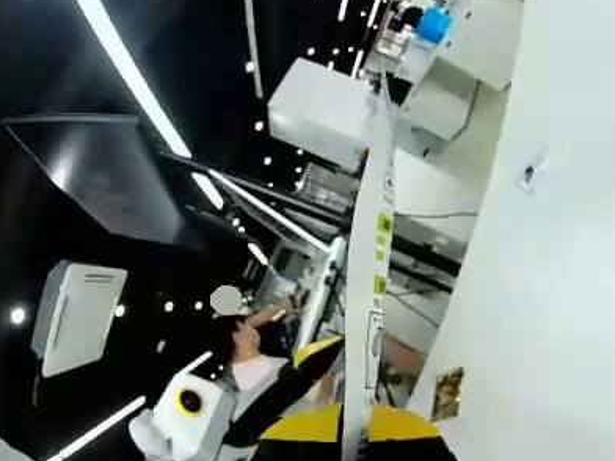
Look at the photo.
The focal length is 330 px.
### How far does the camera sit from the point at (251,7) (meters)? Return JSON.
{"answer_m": 3.07}

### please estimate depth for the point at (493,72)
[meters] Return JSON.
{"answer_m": 2.41}

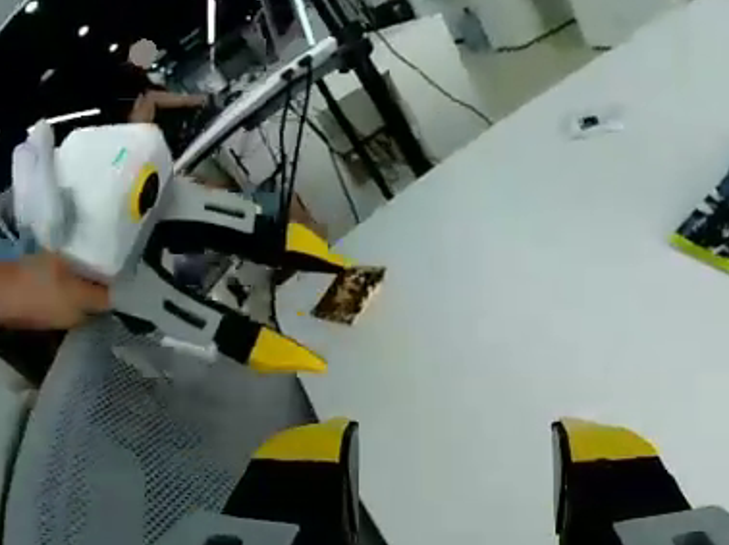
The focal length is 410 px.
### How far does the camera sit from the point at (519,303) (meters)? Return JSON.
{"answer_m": 0.26}

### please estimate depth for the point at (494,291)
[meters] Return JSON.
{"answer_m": 0.28}

